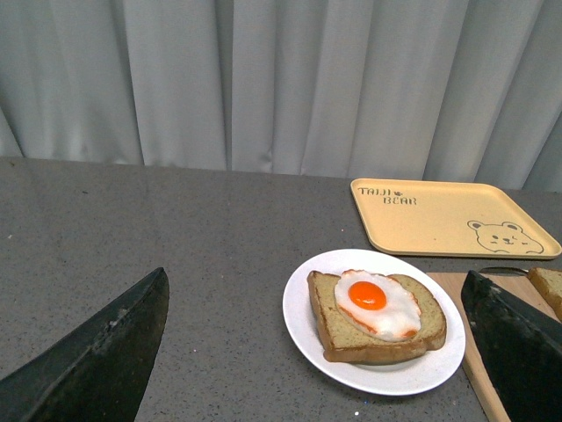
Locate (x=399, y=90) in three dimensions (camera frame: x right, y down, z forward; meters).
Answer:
(0.215, -0.226, 0.628)

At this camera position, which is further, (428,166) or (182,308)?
(428,166)

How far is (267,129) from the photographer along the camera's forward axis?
2.212 ft

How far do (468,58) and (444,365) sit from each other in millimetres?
524

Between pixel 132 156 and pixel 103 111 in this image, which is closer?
pixel 103 111

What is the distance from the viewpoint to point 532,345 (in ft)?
0.240

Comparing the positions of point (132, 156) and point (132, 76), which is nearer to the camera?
point (132, 76)

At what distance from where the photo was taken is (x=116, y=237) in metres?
0.525

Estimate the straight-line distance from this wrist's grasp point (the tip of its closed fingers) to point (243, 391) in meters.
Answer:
0.281

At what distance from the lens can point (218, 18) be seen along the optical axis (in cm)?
58.3

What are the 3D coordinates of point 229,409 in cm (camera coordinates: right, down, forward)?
(-4.7, 17.7, 32.0)

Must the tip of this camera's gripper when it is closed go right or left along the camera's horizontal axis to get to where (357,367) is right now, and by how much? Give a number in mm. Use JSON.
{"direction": "right", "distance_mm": 68}

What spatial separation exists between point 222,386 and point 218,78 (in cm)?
50.9

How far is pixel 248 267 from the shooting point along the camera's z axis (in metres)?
0.486

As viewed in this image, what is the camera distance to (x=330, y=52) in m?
0.589

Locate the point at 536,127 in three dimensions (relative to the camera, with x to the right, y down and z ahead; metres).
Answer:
(0.493, -0.170, 0.670)

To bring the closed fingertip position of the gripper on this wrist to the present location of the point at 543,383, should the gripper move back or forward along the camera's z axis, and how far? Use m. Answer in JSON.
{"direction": "back", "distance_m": 0.031}

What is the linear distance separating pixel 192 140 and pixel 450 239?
50.7cm

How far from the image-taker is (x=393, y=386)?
1.075 ft

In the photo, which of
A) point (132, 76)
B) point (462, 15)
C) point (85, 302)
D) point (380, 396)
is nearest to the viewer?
point (380, 396)

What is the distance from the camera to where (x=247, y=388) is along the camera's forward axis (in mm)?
338

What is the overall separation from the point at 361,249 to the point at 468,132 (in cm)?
34.5

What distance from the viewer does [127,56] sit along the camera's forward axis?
623mm

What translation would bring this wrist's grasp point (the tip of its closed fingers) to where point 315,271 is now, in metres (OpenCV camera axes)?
(0.032, 0.048, 0.325)

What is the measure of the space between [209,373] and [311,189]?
1.391 ft

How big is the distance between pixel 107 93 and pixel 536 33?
767mm

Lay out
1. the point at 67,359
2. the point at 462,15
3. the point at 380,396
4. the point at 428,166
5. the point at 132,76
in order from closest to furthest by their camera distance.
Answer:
the point at 67,359 → the point at 380,396 → the point at 462,15 → the point at 132,76 → the point at 428,166
